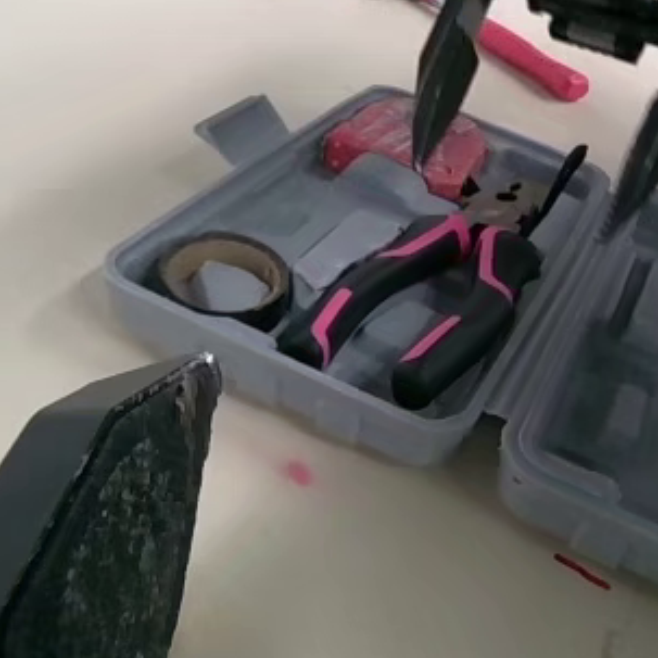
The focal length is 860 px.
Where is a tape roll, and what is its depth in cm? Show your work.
Location: (218, 248)
Edges: (162, 257), (289, 293)
Size in pixels = √((289 - 162)² + (293 - 257)²) = 132 px
True size ≈ 4.0 cm
Distance = focal length · true size / size in pixels = 860 · 4.0 / 132 = 26.1 cm
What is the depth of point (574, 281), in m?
0.304
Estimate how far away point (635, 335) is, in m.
0.293
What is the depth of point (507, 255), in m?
0.297
